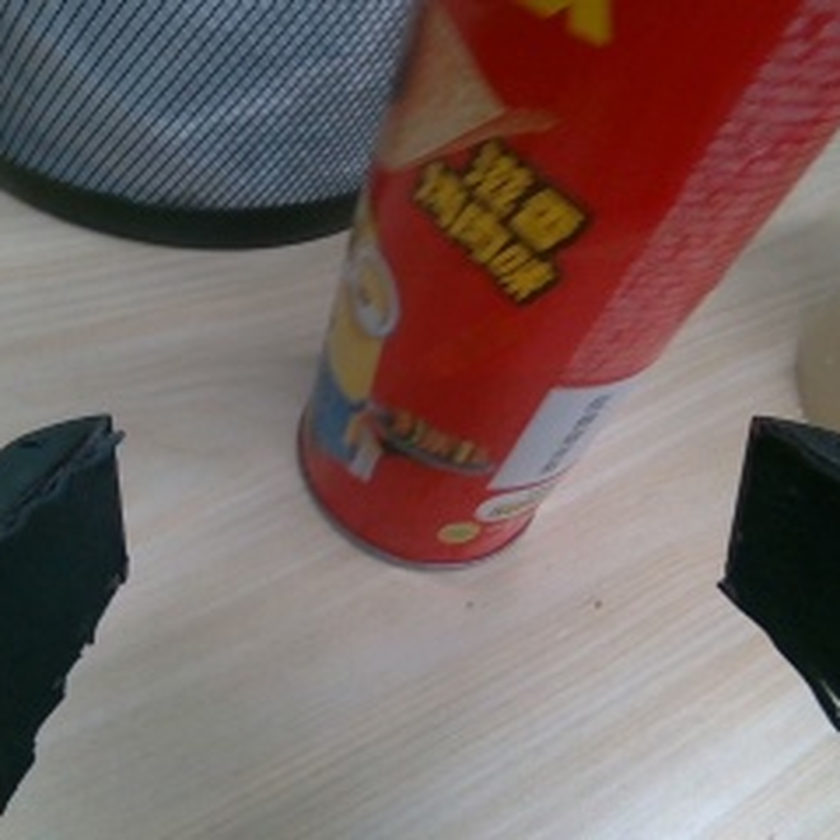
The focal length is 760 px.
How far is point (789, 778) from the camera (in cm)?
18.1
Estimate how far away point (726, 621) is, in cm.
20.3
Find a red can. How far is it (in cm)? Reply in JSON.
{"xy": [607, 127], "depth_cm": 9.8}
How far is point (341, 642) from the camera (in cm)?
17.8
